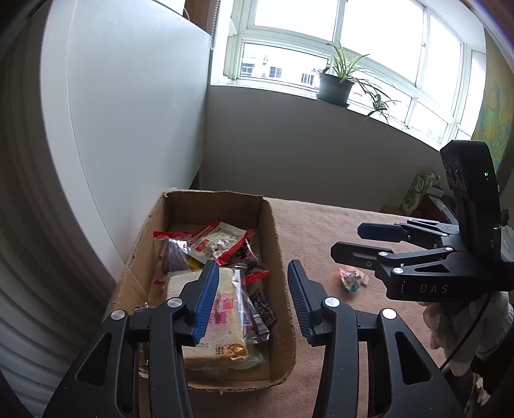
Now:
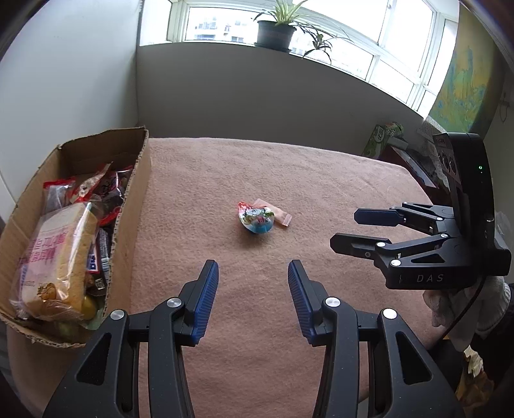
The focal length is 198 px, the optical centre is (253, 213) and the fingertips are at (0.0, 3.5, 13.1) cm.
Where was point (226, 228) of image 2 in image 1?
[329, 288]
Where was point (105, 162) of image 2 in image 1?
[216, 219]
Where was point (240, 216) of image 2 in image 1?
[342, 279]
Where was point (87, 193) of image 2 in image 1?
[221, 255]
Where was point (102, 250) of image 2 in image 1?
[251, 308]
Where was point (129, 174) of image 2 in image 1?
[252, 239]
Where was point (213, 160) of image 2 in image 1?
[309, 226]
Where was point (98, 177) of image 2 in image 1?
[226, 238]
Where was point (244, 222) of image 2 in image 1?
[345, 284]
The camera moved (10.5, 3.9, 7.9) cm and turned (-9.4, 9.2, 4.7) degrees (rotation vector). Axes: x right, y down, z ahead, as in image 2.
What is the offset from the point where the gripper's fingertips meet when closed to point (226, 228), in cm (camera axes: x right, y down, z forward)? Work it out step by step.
In image 1: (329, 288)
Lens distortion: too large to triangulate
Depth: about 21.2 cm
Right of the camera = (x - centre x) * depth / focal length = (226 - 253) * 21.2 / 198 = -2.9 cm
Down from the camera = (y - centre y) * depth / focal length = (228 - 213) * 21.2 / 198 = 1.6 cm
Offset = (right, down, depth) - fingertips = (-2.9, 1.6, 21.2) - (0.0, 3.5, 13.1) = (-2.9, -1.9, 8.1) cm
Would closing now pinch that exact spot? no
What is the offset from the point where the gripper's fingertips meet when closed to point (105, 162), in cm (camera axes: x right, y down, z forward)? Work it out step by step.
In image 1: (216, 219)
Lens distortion: too large to triangulate
Depth: about 22.6 cm
Right of the camera: about -22.0 cm
Down from the camera: about -7.6 cm
Offset = (right, down, depth) - fingertips = (-22.0, -7.6, 22.6) - (0.0, 3.5, 13.1) = (-22.0, -11.1, 9.5) cm
Would closing now pinch that exact spot? no
